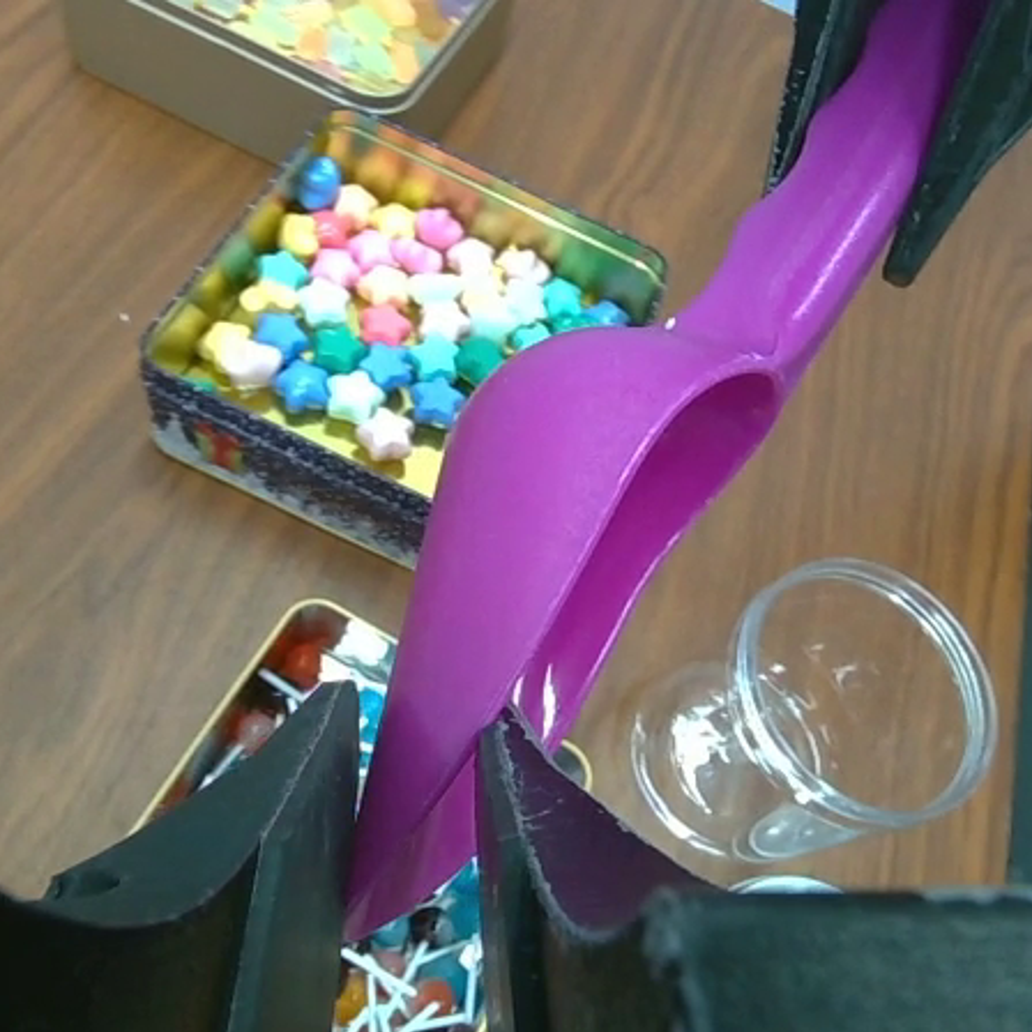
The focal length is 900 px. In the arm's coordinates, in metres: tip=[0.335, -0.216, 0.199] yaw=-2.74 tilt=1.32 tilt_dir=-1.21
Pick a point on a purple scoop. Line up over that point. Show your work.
Purple scoop: pixel (535, 565)
Spot straight below the gripper: (416, 708)
Offset right in the image ≈ 0.012 m
Offset up in the image ≈ 0.011 m
Image right, in the arm's axes = (cos(yaw), sin(yaw)) = (cos(-2.74), sin(-2.74)) = (-0.920, -0.391)
Image up, in the arm's axes = (-sin(yaw), cos(yaw)) = (0.391, -0.920)
Move = offset right × image right + offset up × image up = 0.012 × (-0.920, -0.391) + 0.011 × (0.391, -0.920) = (-0.007, -0.015) m
Goal = tip + move = (0.335, -0.216) + (-0.007, -0.015) = (0.328, -0.231) m
Distance to move = √((-0.007)² + (-0.015)²) = 0.017 m
Lined up already (within 0.02 m)? 0.017 < 0.02, so yes
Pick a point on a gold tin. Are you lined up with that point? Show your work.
Gold tin: pixel (249, 70)
Spot straight below the gripper: (416, 708)
Offset right in the image ≈ -0.067 m
Offset up in the image ≈ 0.339 m
Image right, in the arm's axes = (cos(yaw), sin(yaw)) = (cos(-2.74), sin(-2.74)) = (-0.920, -0.391)
Image up, in the arm's axes = (-sin(yaw), cos(yaw)) = (0.391, -0.920)
Move = offset right × image right + offset up × image up = -0.067 × (-0.920, -0.391) + 0.339 × (0.391, -0.920) = (0.194, -0.286) m
Goal = tip + move = (0.335, -0.216) + (0.194, -0.286) = (0.529, -0.502) m
Distance to move = √(0.194² + (-0.286)²) = 0.346 m
Lined up (within 0.02 m)? 0.346 ≥ 0.02, so no
